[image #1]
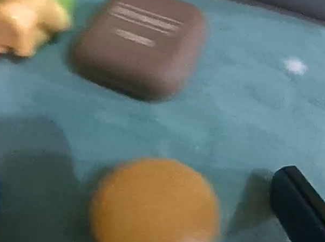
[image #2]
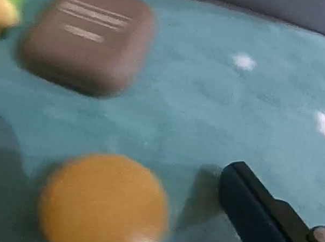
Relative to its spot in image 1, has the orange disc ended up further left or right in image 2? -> Left.
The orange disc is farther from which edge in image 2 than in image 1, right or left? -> Right.
